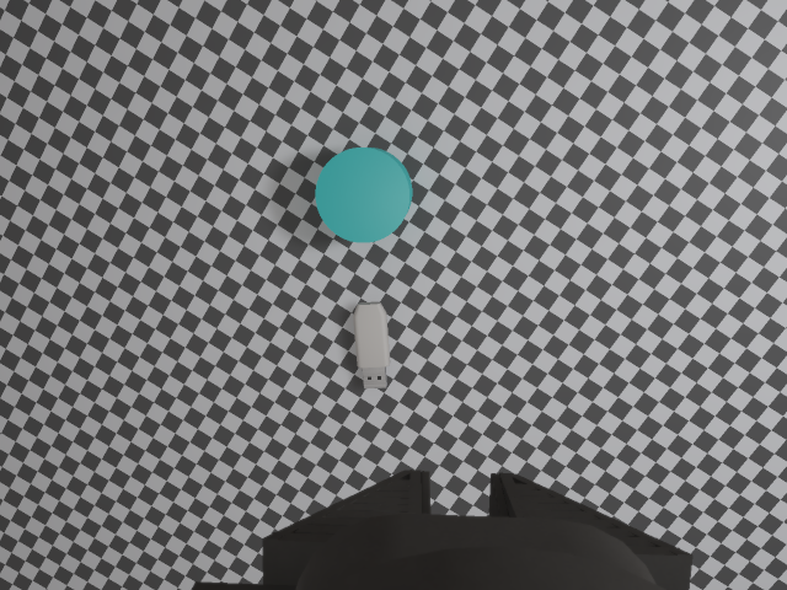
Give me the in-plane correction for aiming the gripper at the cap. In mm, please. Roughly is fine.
left: 37; up: 63
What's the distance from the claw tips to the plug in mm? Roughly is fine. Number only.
203
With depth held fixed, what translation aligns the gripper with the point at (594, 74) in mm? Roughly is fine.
right: 72; up: 119
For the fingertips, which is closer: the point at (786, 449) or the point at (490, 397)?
point at (490, 397)
